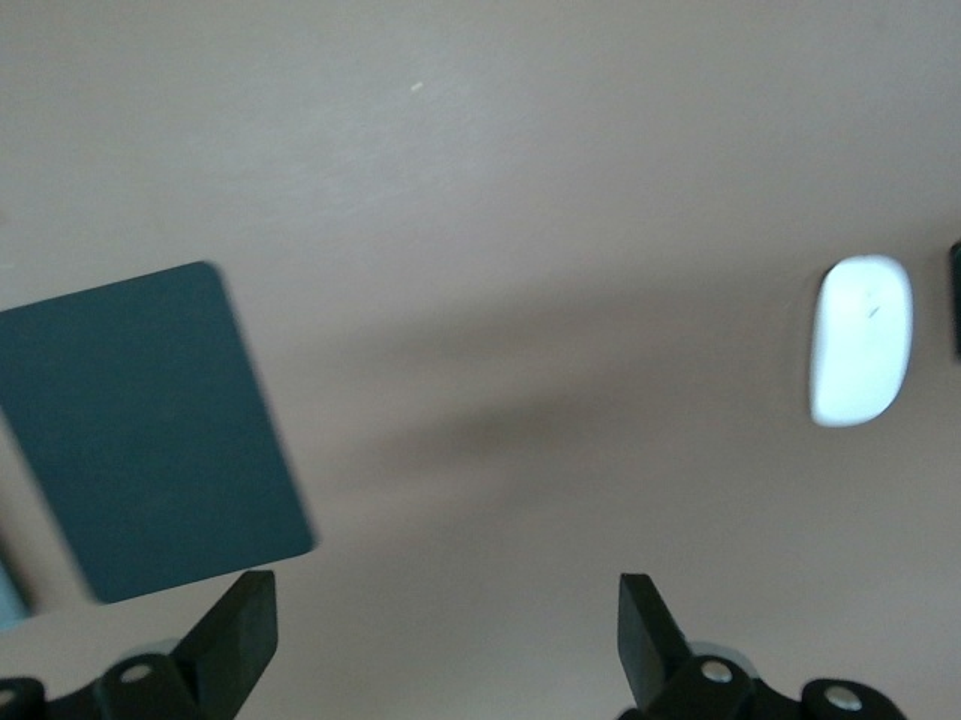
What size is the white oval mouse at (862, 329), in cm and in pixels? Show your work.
Physical size ≈ 11.5 cm
Opposite edges: (856, 424), (868, 255)
Size in pixels = sqrt((868 - 856)^2 + (424 - 255)^2) = 169 px
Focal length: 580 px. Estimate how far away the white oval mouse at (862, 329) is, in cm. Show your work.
Depth = focal length * physical size / size in pixels = 580 * 11.5 / 169 = 39.5 cm
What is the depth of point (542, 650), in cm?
44.4
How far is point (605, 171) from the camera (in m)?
0.361
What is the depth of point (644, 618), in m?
0.123
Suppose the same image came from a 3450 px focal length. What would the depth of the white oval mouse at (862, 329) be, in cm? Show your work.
Depth = focal length * physical size / size in pixels = 3450 * 11.5 / 169 = 234.8 cm
